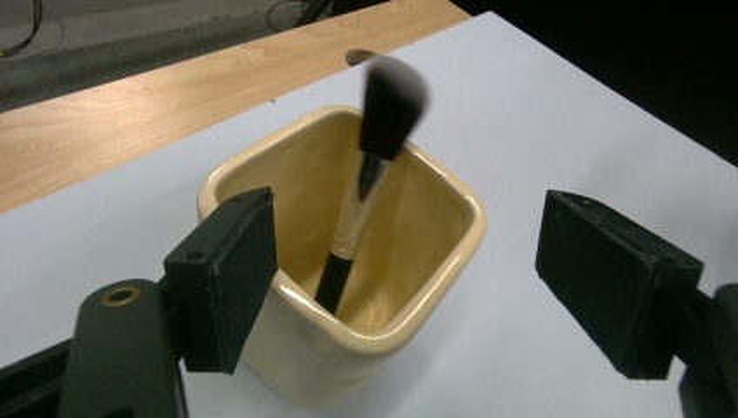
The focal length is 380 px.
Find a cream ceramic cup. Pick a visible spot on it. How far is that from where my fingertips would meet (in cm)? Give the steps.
Where the fingertips would meet: at (402, 215), depth ~ 11.2 cm
Cream ceramic cup: at (315, 352), depth ~ 11.8 cm
Ahead = object depth - fingertip depth = 11.8 - 11.2 = 0.6 cm
Right of the fingertips ~ -2.6 cm
Down from the fingertips ~ 4.3 cm
Total distance = sqrt(ahead**2 + right**2 + down**2) = sqrt(0.6**2 + (-2.6)**2 + 4.3**2) = 5.1 cm
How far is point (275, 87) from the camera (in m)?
0.360
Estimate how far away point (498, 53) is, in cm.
46.9
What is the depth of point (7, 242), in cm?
20.1
